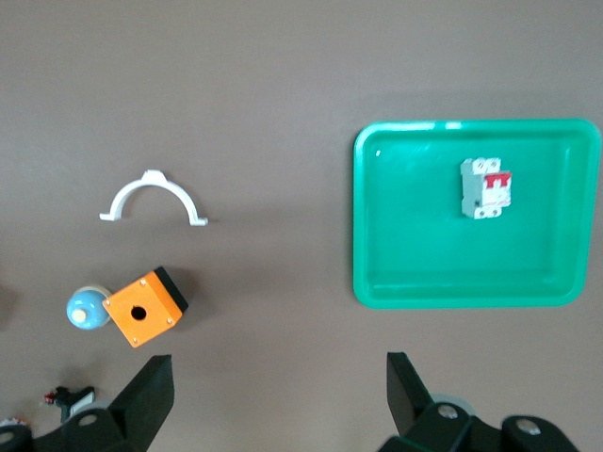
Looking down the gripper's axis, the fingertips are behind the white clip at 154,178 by 14 inches.
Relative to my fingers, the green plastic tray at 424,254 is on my right.
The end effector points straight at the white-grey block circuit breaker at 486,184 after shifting 10 inches right and 3 inches up.
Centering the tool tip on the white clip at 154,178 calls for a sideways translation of 8 inches left.
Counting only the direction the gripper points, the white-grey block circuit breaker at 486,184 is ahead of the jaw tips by 12 inches.
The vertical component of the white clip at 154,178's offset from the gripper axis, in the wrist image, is 3 inches up.
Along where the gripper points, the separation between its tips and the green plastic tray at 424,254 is 15 inches.
